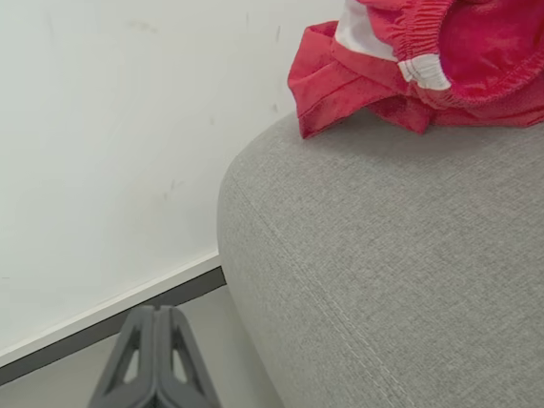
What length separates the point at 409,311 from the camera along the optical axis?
9.85 inches

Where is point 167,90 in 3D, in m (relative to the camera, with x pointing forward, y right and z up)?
(0.665, -0.147, 0.159)

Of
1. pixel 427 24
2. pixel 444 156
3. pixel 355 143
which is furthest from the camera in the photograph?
pixel 355 143

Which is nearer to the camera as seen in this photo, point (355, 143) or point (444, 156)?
point (444, 156)

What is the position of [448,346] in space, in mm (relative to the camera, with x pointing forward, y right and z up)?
(227, 80, -66)

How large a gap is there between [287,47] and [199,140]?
171 millimetres

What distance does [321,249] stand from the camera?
0.316 metres

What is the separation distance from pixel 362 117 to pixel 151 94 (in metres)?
0.363

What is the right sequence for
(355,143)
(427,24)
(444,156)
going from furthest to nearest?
(355,143), (444,156), (427,24)

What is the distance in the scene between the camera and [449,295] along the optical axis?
245 mm

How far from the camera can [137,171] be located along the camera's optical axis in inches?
27.30

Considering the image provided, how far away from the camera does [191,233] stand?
2.527 ft

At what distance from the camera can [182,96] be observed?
2.221 ft

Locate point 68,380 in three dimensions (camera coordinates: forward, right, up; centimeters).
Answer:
(72.6, -35.1, -30.4)

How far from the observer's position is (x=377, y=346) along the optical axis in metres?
0.249

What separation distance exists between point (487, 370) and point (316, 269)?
0.119 meters

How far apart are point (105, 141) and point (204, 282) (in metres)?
0.300

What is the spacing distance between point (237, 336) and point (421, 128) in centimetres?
47.8

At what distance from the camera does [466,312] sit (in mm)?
234

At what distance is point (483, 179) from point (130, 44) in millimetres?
489

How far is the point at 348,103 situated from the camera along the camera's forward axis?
34.1 cm

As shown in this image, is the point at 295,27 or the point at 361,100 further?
the point at 295,27

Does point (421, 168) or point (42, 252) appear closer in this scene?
point (421, 168)
